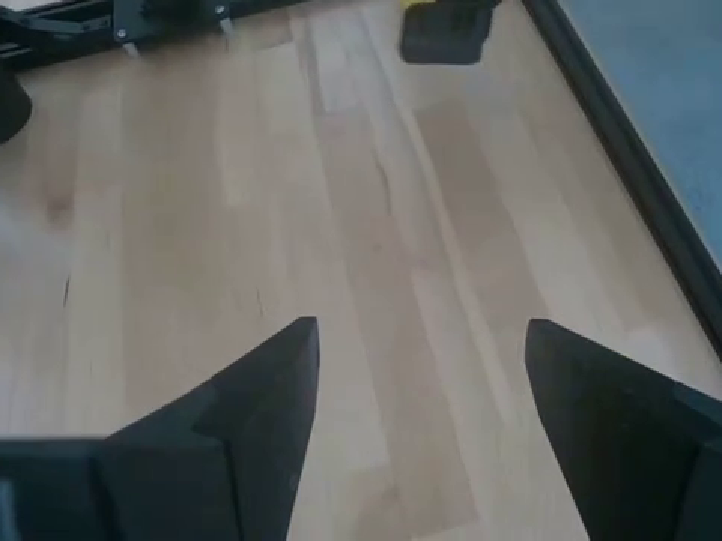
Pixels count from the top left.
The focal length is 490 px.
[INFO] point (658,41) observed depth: 65.3 in
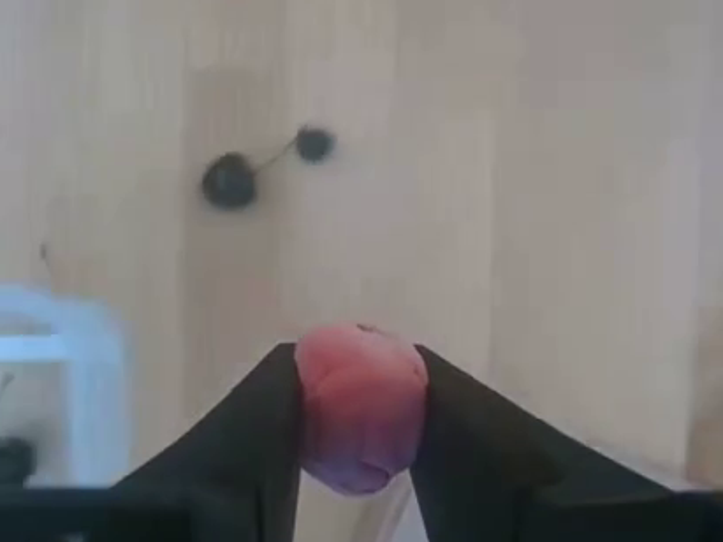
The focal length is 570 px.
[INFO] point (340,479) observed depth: 3.6 in
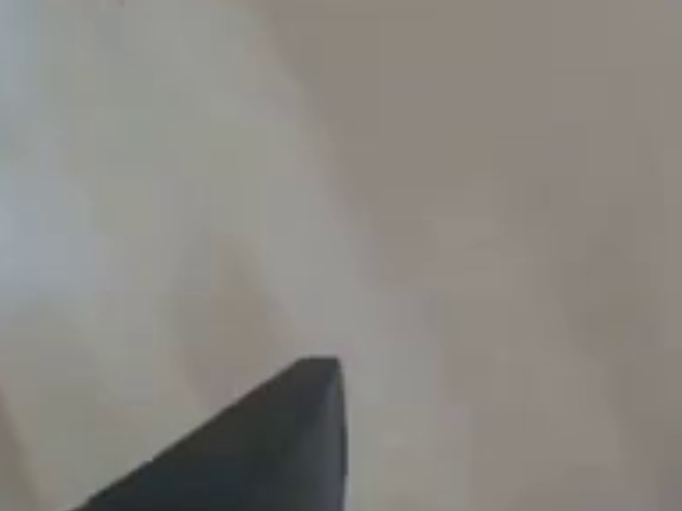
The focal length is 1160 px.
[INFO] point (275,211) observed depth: 16.1 in
